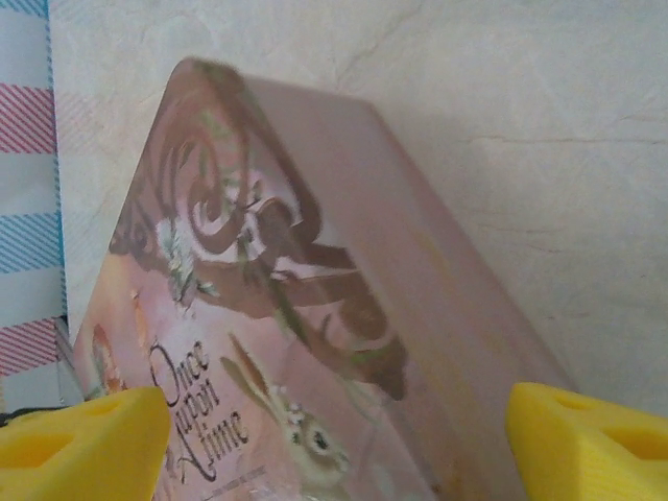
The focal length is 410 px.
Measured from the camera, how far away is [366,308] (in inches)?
4.08

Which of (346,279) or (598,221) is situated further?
(598,221)

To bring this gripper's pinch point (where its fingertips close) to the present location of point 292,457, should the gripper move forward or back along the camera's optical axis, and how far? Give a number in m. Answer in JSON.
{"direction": "forward", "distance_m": 0.024}

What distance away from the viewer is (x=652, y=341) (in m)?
0.12

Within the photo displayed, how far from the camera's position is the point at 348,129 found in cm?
15.3

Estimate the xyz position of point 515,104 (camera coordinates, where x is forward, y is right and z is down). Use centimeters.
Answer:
(14.3, 6.5, -5.1)

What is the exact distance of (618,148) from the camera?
0.407ft

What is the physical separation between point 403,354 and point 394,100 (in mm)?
117

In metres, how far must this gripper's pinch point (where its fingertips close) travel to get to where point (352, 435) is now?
0.01

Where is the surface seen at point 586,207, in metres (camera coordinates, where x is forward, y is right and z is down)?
(0.132, 0.083, -0.015)

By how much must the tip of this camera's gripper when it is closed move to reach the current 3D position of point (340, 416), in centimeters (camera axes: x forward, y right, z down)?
(0.9, 0.1, 0.6)

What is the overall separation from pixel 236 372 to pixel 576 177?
0.418 ft

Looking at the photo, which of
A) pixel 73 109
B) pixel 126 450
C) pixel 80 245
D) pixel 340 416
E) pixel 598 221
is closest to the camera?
pixel 126 450

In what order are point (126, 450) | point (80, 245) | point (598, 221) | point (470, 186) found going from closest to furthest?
point (126, 450), point (598, 221), point (470, 186), point (80, 245)

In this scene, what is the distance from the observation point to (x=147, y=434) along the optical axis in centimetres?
8.6

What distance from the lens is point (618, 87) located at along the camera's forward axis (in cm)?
12.2

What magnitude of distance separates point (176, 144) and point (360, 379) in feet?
0.33

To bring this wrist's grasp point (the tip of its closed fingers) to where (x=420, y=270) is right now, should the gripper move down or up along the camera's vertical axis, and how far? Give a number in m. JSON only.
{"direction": "up", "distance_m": 0.029}

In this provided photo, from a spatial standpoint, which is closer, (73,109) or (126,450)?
(126,450)

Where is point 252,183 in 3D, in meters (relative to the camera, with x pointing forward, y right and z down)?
(0.114, -0.021, -0.019)

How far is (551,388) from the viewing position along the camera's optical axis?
0.09 metres

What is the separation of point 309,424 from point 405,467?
3.0 centimetres

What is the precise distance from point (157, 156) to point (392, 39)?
108 millimetres

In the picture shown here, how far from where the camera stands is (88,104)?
1.408ft

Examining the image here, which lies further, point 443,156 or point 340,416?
point 443,156

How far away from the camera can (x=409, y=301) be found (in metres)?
0.12

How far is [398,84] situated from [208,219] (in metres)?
0.10
